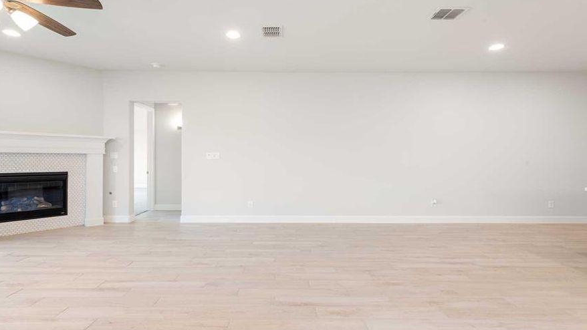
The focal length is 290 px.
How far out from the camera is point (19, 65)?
456 centimetres

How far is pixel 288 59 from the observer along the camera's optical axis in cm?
489

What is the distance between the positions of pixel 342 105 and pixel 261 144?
1.73 metres

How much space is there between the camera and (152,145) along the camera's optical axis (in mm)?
7069

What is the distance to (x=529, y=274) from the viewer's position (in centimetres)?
312

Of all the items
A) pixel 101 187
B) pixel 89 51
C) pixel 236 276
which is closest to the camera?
pixel 236 276

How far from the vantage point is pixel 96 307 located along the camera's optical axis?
7.39ft

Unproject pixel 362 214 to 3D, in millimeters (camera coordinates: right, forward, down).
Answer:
(1296, 5677, 949)

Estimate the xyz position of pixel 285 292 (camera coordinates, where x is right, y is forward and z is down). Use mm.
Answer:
(-79, 2590, 1125)

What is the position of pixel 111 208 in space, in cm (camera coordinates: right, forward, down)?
(-347, 545, 82)

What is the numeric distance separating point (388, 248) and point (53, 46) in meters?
5.68

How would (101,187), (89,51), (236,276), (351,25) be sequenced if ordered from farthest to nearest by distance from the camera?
(101,187), (89,51), (351,25), (236,276)

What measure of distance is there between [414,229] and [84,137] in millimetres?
5985

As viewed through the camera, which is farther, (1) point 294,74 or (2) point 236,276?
(1) point 294,74

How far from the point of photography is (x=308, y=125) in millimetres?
5672

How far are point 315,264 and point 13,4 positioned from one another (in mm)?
3689

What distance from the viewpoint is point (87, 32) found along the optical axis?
3738 millimetres

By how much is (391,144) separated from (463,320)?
3.91 m

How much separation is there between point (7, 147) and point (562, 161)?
962 centimetres

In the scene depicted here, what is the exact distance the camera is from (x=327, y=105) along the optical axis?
569 cm

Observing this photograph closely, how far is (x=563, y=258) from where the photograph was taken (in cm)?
365

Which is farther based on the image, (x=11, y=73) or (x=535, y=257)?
(x=11, y=73)
